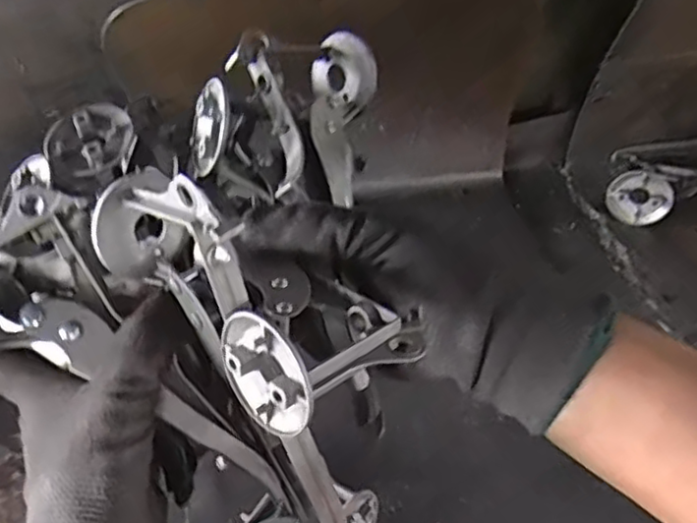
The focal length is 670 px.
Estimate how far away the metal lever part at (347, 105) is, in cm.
32.6
